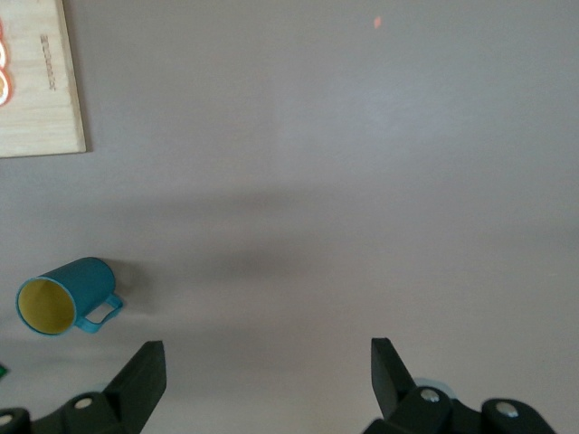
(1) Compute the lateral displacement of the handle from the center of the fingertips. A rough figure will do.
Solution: 27 cm left
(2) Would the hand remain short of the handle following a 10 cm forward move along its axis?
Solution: Yes
